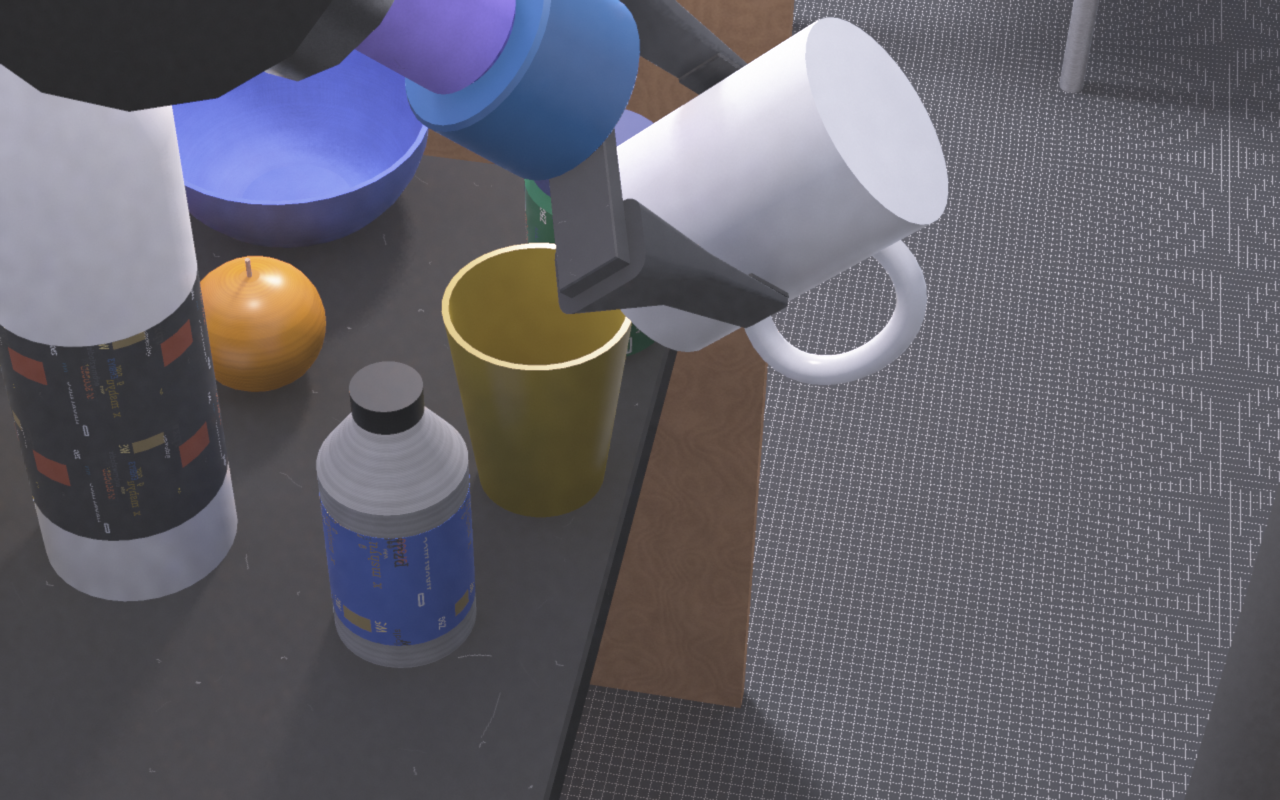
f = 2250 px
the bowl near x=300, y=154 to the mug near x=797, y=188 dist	61 cm
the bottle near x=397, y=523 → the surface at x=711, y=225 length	28 cm
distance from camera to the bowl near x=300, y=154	124 cm
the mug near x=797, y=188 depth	68 cm
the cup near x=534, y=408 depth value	99 cm
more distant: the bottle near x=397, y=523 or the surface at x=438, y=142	The surface at x=438, y=142
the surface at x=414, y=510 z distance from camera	92 cm
